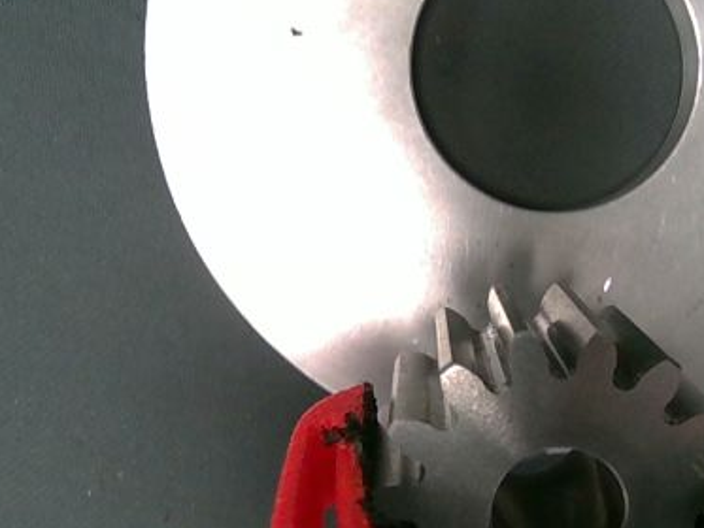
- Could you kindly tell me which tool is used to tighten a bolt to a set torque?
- A torque wrench
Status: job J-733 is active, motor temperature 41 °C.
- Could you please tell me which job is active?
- J-733
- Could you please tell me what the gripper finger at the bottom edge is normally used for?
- Gripping and holding objects
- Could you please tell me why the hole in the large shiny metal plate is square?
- The hole in the large metal plate is actually round, not square.
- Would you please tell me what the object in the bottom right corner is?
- A metal gear
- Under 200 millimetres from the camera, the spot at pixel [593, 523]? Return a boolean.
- True
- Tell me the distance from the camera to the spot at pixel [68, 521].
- That's 140 millimetres.
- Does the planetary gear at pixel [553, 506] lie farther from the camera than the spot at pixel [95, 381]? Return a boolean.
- False
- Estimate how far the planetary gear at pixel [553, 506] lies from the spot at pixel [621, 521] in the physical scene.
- Best guess: 8 millimetres.
